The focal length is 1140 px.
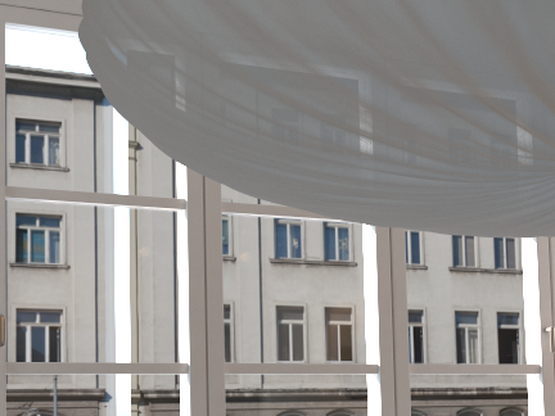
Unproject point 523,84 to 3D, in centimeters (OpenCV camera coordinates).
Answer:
(24, -12, 110)

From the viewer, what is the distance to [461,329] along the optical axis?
5247 cm

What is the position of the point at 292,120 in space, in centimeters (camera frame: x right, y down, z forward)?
(2, -9, 125)

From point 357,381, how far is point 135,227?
13078 mm

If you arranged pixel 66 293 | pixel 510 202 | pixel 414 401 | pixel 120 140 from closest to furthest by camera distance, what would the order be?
pixel 510 202
pixel 120 140
pixel 414 401
pixel 66 293

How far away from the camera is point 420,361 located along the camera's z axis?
52467 millimetres

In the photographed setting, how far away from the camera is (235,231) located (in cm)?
5511

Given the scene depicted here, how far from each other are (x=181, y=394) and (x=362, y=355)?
1801 cm

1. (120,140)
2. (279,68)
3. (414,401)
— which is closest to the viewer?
(279,68)

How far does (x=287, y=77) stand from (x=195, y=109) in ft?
0.58

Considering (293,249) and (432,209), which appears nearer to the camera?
(432,209)

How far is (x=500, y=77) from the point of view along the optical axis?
1085 mm

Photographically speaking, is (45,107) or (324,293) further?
(45,107)

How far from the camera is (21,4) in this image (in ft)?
11.8

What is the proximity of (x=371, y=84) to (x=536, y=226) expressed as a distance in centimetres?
65

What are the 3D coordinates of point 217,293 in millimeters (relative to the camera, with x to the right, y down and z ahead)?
(-193, 277, 3686)

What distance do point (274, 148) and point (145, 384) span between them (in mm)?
53688

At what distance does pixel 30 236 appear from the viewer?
57712mm

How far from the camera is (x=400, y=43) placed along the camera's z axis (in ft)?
3.47

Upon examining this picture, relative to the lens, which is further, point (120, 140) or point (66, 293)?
point (66, 293)

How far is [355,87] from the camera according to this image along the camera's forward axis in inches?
45.0

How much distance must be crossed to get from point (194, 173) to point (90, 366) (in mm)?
712

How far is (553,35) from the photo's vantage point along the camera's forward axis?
101 cm
